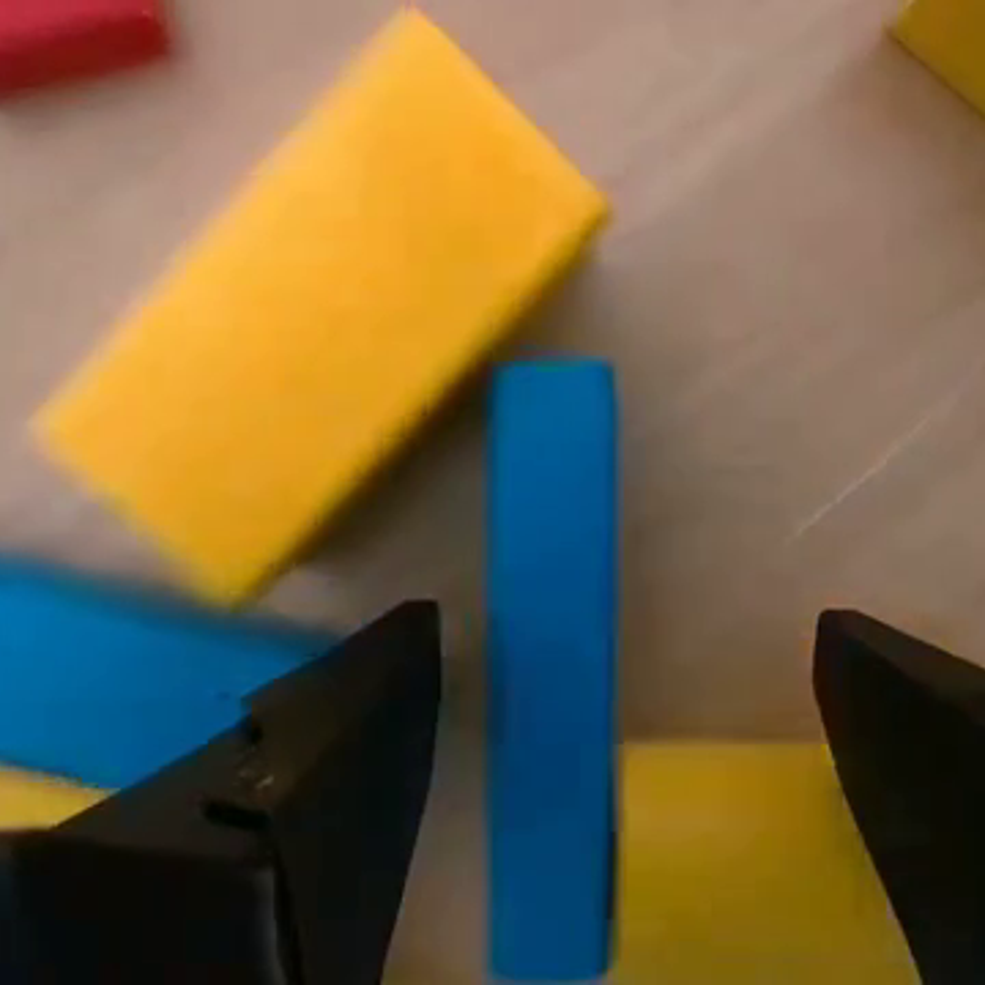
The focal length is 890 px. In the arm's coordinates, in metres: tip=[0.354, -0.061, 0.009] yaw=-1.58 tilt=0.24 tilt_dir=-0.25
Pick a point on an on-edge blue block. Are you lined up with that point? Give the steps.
On-edge blue block: pixel (556, 630)
Spot straight below the gripper: (625, 655)
Error right in the picture ≈ -0.009 m
Error up in the picture ≈ 0.006 m
Picture right, in the arm's axes = (cos(yaw), sin(yaw)) = (cos(-1.58), sin(-1.58)) = (-0.009, -1.000)
Picture up, in the arm's axes = (-sin(yaw), cos(yaw)) = (1.000, -0.009)
Move = error right × picture right + error up × picture up = -0.009 × (-0.009, -1.000) + 0.006 × (1.000, -0.009) = (0.006, 0.009) m
Goal = tip + move = (0.354, -0.061) + (0.006, 0.009) = (0.360, -0.052) m
Distance to move = √(0.006² + 0.009²) = 0.011 m
Lined up (within 0.02 m)? 0.011 < 0.02, so yes
